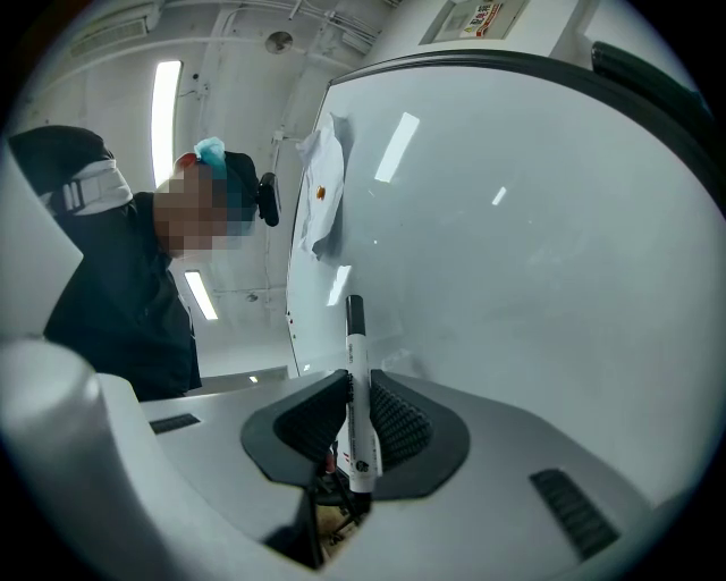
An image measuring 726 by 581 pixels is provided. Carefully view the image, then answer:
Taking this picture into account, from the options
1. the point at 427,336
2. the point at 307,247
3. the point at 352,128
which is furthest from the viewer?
the point at 307,247

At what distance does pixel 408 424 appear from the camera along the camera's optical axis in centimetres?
6.6

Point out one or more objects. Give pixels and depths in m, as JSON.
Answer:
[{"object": "crumpled cloth", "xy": [320, 192], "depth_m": 0.345}]

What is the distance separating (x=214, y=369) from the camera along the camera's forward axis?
250.4 cm

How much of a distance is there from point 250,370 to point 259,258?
2.30 m

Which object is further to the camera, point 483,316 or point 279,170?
point 279,170

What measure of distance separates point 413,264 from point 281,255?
2.36m

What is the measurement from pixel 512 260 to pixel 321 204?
1.187ft

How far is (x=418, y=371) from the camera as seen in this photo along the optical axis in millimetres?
163

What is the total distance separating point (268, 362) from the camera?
119.61 inches

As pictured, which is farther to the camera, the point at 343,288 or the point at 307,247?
the point at 307,247

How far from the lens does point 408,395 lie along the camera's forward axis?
0.08 m

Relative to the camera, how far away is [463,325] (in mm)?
119

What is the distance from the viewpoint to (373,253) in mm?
212

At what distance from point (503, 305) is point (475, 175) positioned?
9.2cm

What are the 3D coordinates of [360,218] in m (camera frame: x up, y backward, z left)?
(0.097, -0.231, 0.005)

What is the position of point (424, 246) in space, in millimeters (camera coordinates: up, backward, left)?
(36, -145, -54)

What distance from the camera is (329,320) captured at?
37.2 centimetres
